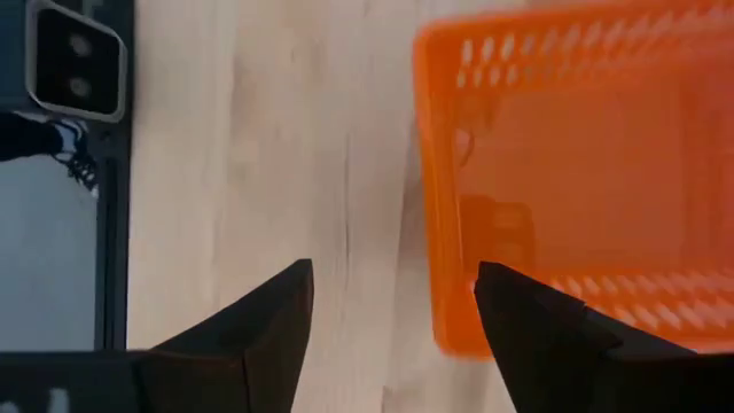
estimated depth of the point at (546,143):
16.8 cm
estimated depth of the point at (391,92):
17.7 cm
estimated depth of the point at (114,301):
20.6 cm
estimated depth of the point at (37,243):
20.9 cm
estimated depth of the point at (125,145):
19.6 cm
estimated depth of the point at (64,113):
16.4 cm
